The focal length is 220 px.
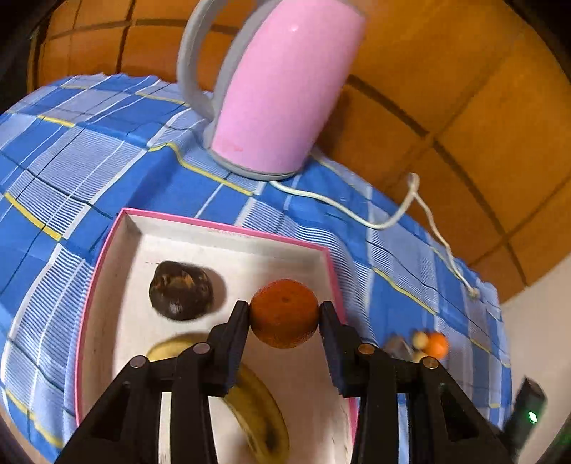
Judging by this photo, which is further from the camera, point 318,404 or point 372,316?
point 372,316

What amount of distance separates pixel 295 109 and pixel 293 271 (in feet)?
0.538

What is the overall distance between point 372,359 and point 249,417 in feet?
0.293

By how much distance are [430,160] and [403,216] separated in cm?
13.2

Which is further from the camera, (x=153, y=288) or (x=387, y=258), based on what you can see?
(x=387, y=258)

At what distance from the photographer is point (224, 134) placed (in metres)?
0.214

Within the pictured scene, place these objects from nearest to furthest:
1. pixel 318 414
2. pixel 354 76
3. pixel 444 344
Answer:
pixel 318 414, pixel 444 344, pixel 354 76

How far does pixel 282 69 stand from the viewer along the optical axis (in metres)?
0.151

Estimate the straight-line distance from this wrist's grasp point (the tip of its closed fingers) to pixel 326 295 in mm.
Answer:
67

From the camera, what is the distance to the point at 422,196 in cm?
39.9

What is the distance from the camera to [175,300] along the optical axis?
121 mm

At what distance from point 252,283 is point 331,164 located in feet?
0.881

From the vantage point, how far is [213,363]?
0.230 feet

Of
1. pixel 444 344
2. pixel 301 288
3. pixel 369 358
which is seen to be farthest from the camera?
pixel 444 344

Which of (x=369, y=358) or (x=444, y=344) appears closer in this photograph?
(x=369, y=358)

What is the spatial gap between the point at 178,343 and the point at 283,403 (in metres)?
0.089

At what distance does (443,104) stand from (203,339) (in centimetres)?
47.9

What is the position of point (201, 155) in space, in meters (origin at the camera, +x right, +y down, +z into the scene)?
(-0.103, -0.116, 0.242)

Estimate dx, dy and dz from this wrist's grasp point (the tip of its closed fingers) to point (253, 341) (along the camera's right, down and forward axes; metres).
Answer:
(-0.023, 0.036, 0.027)

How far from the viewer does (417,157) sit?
1.134ft

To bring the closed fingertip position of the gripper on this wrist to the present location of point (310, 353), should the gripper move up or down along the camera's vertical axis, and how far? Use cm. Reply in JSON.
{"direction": "down", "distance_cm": 5.3}

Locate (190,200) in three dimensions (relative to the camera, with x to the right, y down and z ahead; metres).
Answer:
(-0.094, -0.049, 0.203)

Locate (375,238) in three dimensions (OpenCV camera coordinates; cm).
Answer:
(13.4, -1.5, 30.1)

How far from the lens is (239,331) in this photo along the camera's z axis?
0.091 m

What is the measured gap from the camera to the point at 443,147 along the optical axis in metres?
0.309

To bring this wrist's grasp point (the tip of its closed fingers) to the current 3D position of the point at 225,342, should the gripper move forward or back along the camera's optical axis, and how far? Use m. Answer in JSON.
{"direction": "back", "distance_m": 0.051}

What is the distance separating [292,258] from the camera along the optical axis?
204 millimetres
